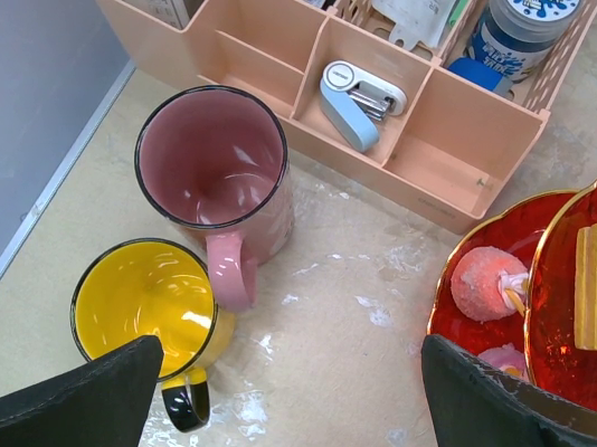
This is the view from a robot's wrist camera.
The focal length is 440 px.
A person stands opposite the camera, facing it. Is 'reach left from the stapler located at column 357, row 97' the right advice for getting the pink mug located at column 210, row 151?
No.

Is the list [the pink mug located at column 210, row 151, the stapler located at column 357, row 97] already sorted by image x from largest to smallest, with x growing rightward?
No.

